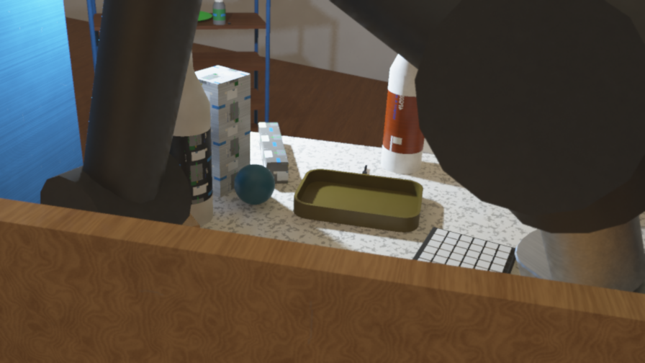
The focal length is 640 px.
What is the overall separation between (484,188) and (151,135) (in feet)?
1.257

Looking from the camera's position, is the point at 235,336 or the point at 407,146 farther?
the point at 407,146

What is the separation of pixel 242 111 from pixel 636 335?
2.785 ft

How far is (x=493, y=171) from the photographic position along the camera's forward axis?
0.298m

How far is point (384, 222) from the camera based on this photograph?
3.232 feet

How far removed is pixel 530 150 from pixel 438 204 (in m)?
0.802

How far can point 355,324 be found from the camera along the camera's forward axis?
282mm

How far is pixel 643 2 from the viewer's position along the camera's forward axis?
10.88 inches

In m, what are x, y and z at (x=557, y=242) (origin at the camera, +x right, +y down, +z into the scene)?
(0.130, 0.034, 0.353)

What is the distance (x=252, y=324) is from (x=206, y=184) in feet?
2.233

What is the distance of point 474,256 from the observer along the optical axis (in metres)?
0.902

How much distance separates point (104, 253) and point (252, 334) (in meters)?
0.078

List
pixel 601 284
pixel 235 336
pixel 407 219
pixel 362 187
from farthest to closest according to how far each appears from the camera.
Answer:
pixel 362 187
pixel 407 219
pixel 601 284
pixel 235 336

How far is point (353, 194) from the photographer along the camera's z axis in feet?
3.575

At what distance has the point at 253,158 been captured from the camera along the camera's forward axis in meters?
1.216

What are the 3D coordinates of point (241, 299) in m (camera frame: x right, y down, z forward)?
(-0.037, 0.053, 0.289)

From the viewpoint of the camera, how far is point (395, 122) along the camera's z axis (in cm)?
114.8

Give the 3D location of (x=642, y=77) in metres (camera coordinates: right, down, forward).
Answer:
(0.125, -0.041, 0.250)

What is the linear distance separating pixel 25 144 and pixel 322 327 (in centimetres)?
113.5

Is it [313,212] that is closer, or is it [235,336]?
[235,336]

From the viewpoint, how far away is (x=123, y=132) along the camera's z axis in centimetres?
58.9

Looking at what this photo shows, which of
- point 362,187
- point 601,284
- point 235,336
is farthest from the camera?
point 362,187

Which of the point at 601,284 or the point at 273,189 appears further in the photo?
the point at 273,189
